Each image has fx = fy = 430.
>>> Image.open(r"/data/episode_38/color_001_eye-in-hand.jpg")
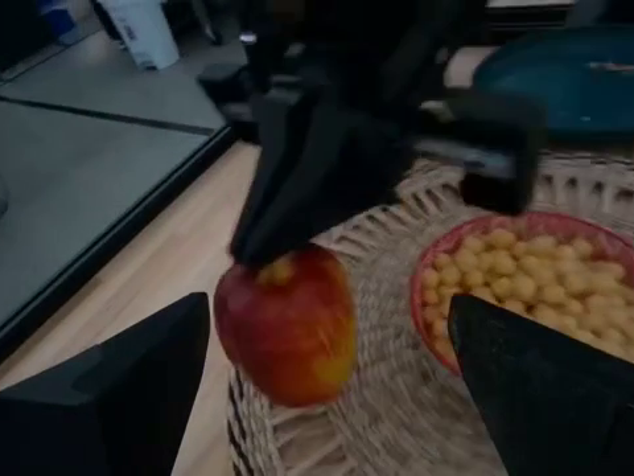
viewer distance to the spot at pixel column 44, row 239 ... 6.5 feet
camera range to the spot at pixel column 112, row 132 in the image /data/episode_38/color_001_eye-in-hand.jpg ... 8.9 feet
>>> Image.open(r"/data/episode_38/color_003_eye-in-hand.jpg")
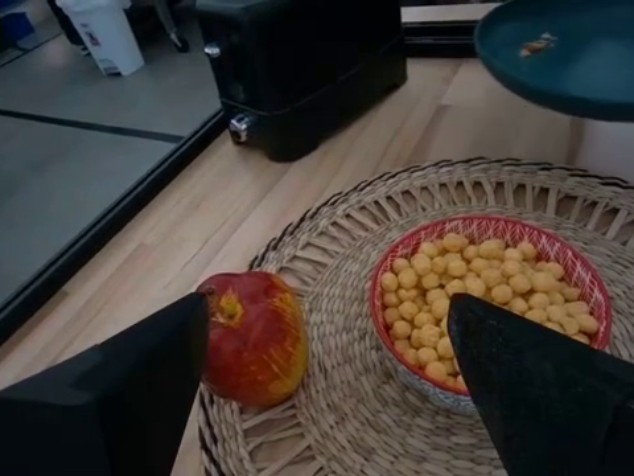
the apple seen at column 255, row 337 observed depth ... 0.7 feet
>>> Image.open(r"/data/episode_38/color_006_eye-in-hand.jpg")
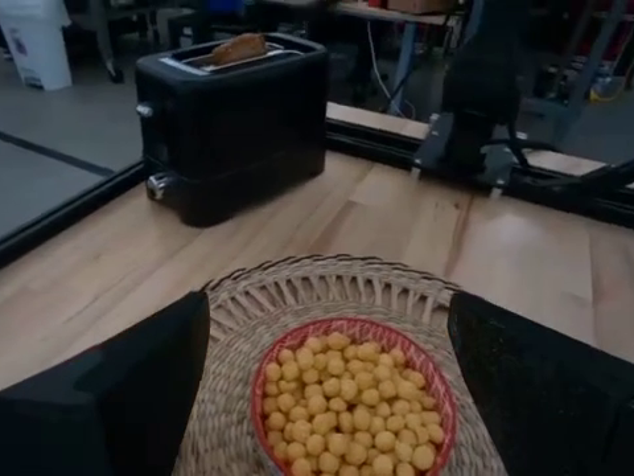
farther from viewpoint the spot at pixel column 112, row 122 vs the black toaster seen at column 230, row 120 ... the spot at pixel column 112, row 122
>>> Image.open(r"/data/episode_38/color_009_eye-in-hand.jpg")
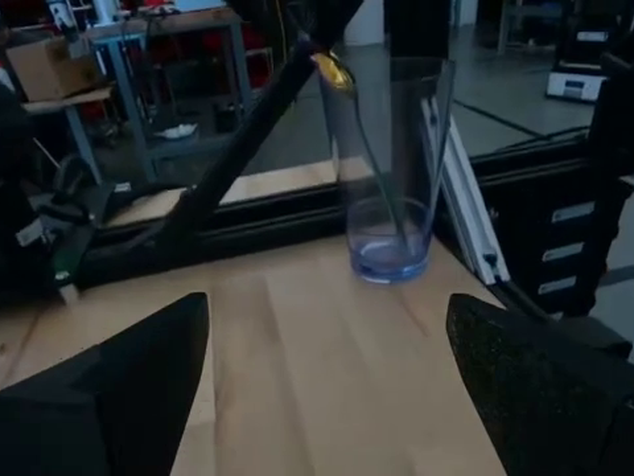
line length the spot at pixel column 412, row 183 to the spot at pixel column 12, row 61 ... 7.9 feet
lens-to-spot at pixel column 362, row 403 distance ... 0.8 feet
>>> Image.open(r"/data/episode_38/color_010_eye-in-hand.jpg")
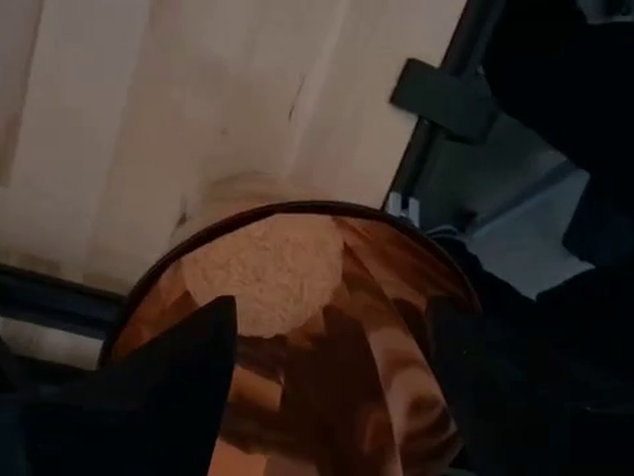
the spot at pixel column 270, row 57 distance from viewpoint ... 0.7 feet
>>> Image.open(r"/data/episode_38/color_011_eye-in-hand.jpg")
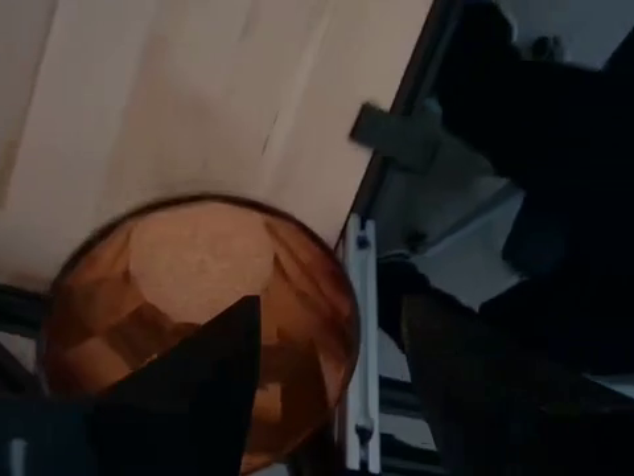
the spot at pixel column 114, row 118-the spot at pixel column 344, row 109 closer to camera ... the spot at pixel column 114, row 118
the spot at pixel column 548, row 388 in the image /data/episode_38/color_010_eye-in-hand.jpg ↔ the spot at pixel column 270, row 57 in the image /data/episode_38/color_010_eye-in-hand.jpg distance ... 0.7 feet
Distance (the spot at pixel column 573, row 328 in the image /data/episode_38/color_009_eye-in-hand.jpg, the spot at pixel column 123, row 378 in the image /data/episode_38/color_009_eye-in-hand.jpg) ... 0.9 feet
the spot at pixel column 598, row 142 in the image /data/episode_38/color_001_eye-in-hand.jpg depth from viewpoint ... 1.2 feet
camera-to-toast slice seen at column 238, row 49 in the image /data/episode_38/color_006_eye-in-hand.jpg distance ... 1.6 feet
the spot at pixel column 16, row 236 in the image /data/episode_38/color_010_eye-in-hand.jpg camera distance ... 0.7 feet
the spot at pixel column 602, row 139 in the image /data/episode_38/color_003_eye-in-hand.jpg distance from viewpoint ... 1.3 feet
